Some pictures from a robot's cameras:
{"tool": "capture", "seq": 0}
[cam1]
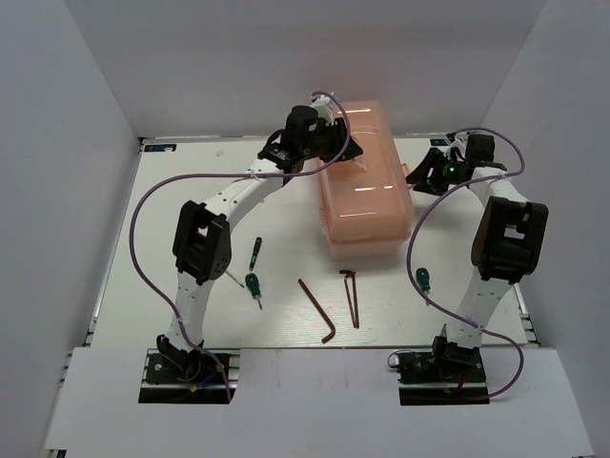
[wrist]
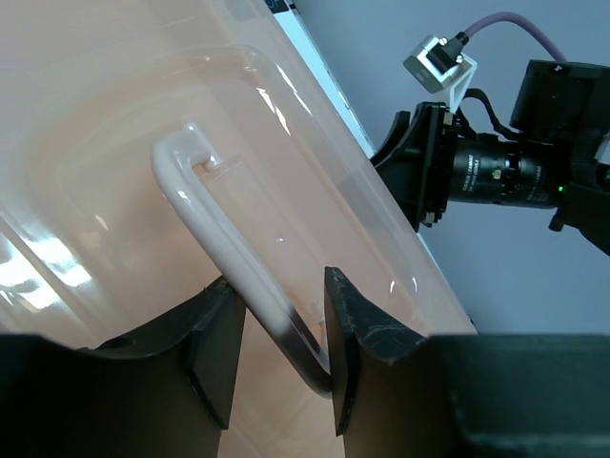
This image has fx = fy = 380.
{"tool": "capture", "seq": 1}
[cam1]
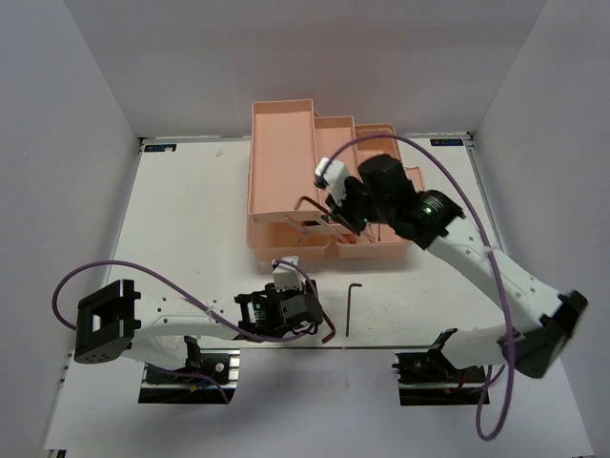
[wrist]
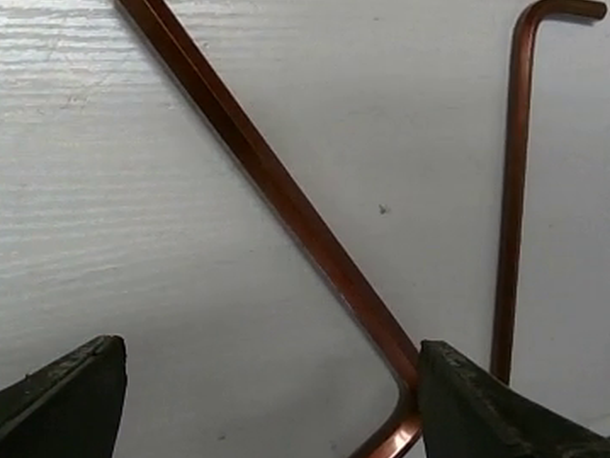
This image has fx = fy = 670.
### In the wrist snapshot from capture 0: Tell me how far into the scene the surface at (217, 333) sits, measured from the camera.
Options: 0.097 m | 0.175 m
0.097 m

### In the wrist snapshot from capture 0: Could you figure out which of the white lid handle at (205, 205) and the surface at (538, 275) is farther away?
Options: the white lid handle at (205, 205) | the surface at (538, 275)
the surface at (538, 275)

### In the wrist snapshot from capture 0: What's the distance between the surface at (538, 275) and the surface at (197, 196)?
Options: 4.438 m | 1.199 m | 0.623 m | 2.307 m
0.623 m

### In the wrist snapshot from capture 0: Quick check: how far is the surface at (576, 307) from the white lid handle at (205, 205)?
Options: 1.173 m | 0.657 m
0.657 m

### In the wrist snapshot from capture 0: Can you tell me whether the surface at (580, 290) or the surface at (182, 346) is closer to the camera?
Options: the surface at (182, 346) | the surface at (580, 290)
the surface at (182, 346)

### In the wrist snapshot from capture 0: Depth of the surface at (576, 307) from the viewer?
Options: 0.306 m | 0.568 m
0.568 m

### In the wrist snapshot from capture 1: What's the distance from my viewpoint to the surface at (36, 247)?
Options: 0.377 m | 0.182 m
0.182 m

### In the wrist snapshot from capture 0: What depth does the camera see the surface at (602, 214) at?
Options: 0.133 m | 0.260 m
0.260 m

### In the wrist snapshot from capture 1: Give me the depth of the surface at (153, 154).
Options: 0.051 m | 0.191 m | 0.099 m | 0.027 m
0.191 m

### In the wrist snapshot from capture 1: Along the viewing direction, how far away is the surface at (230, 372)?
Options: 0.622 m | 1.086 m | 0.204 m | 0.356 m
0.204 m

